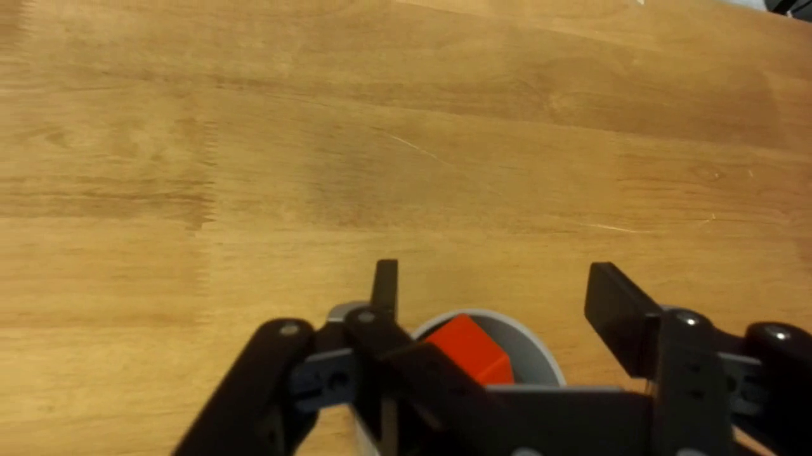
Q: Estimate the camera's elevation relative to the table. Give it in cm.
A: The lens's height over the table is 23.1 cm.
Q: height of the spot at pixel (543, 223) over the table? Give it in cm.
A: The spot at pixel (543, 223) is 0.0 cm above the table.
